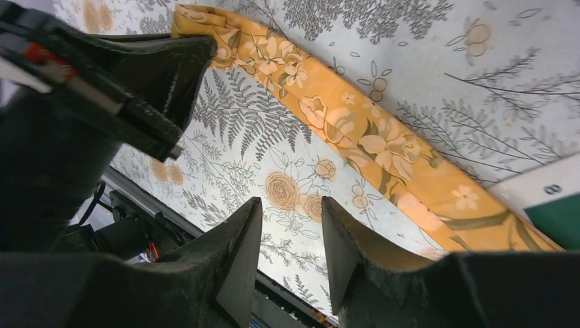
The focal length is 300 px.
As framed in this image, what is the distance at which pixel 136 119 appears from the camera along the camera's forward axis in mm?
176

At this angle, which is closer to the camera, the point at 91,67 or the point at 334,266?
the point at 334,266

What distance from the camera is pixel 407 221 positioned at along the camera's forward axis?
219mm

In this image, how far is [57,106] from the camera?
147mm

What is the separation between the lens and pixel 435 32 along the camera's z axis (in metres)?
0.174

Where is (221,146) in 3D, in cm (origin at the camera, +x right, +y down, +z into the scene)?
(-7.6, -2.2, 31.6)

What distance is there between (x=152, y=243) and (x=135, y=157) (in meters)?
0.138

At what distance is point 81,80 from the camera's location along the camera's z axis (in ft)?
0.468

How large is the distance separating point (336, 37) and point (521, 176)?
5.77 inches

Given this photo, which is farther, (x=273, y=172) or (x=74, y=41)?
(x=273, y=172)

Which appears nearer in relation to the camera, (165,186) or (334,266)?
(334,266)

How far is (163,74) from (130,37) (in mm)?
31

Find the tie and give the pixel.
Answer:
(356, 137)

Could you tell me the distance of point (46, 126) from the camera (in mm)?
146

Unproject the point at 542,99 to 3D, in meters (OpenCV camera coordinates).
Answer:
(0.132, -0.036, 0.155)

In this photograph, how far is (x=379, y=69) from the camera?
199mm

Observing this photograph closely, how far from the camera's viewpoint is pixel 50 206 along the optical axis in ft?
0.502

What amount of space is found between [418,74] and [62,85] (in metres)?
0.192
